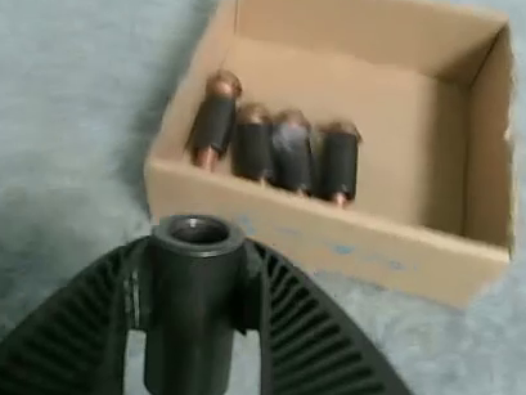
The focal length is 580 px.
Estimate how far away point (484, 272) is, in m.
0.231
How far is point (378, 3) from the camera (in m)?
0.321
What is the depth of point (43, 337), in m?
0.092
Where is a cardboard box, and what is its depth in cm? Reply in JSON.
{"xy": [412, 68], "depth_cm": 34.9}
